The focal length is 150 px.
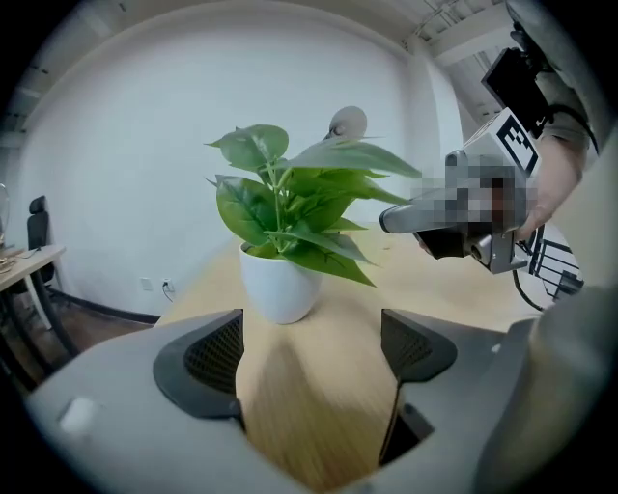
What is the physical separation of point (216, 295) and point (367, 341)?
0.22m

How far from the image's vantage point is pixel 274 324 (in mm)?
152

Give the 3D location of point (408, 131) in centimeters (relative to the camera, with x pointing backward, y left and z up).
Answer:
(-91.6, -83.8, 96.2)

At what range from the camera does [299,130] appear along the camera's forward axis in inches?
28.58

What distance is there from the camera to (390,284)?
240 mm

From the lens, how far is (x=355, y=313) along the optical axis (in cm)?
17.0

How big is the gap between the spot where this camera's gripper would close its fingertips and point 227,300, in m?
0.16

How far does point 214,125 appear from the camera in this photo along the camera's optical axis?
584 millimetres

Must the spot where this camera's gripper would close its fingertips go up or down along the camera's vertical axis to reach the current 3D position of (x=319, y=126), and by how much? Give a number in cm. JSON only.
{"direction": "up", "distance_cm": 77.0}

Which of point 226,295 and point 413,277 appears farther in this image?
point 413,277

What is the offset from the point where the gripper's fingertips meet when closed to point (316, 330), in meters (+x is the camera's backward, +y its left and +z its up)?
(-0.033, 0.002, -0.040)

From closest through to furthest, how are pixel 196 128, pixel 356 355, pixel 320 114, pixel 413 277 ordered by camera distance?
pixel 356 355 → pixel 413 277 → pixel 196 128 → pixel 320 114

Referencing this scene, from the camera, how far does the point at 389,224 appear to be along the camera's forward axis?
0.13 metres

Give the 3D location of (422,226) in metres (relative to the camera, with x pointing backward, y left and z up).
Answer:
(-0.109, -0.098, 0.016)

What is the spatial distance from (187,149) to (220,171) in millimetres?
249

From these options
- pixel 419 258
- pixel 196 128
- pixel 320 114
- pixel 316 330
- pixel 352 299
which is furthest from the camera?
pixel 320 114

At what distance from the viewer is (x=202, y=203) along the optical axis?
2.240 ft

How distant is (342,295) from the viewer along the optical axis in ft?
0.68

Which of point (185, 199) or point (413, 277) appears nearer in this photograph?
point (413, 277)

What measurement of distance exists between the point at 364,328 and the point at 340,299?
0.06 meters

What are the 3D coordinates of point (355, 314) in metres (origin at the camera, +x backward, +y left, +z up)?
(-0.168, -0.056, -0.088)

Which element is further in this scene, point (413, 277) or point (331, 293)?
point (413, 277)

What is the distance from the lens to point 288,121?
691 millimetres

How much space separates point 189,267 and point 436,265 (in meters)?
1.17

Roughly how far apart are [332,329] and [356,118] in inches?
23.82

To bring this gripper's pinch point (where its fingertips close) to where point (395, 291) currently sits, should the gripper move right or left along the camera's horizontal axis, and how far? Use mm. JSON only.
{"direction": "right", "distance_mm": 132}

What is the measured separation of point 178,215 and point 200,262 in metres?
0.31
